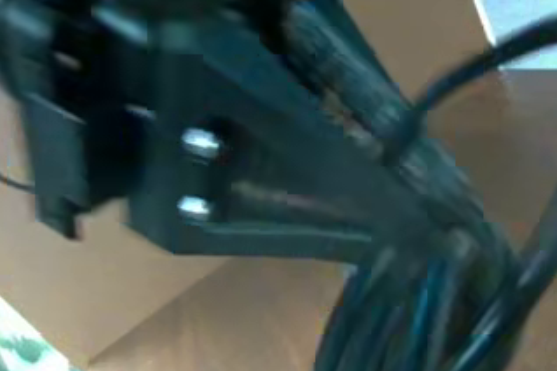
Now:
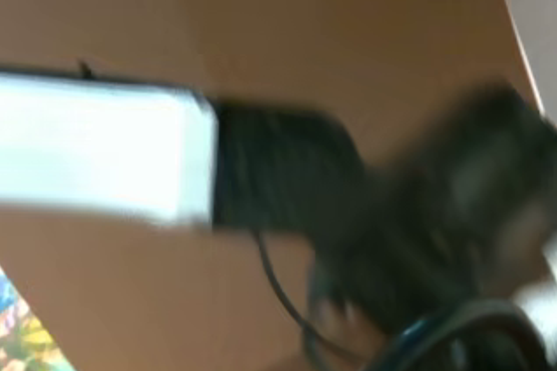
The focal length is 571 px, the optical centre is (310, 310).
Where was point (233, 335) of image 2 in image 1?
hidden
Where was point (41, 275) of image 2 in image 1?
out of view
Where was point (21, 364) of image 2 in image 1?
out of view
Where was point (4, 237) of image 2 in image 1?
out of view
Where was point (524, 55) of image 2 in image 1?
out of view
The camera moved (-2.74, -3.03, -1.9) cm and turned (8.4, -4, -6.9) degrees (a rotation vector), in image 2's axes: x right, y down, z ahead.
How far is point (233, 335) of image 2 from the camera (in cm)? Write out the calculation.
Same point in image 1: hidden, so can't triangulate
Depth by eye ≈ 88.4 cm
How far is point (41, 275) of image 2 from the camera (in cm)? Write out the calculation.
Same point in image 1: out of view, so can't triangulate
Depth by eye ≈ 79.9 cm
